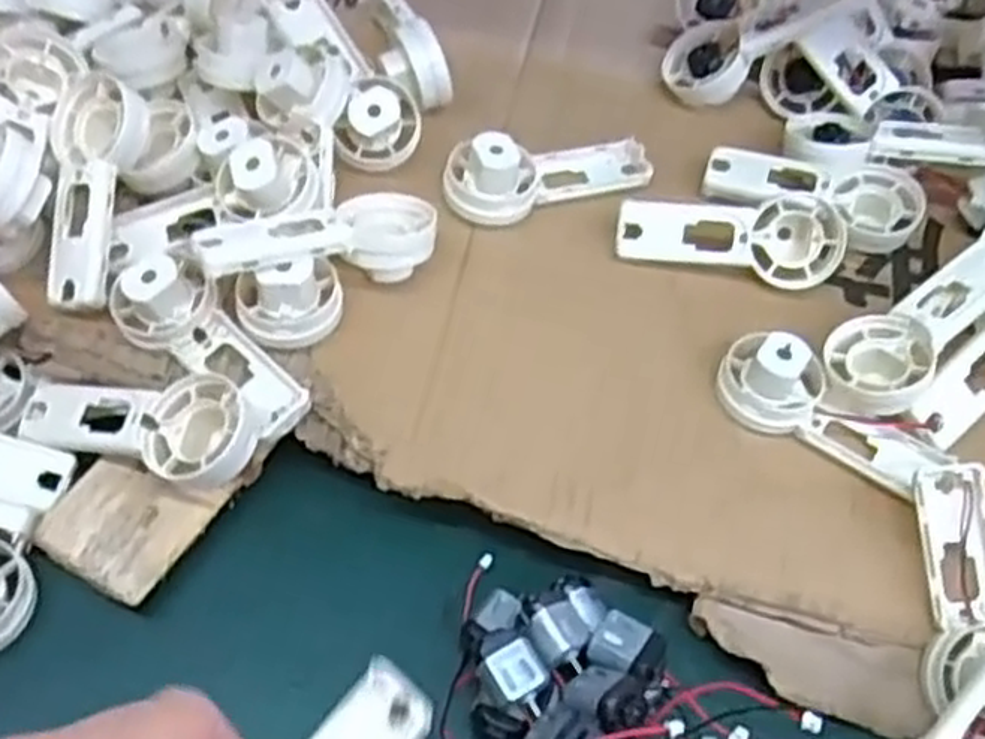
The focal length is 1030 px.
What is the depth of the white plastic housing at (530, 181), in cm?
44.8
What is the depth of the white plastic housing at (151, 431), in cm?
37.0
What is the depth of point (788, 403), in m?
0.38
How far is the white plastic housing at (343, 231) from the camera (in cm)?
39.9
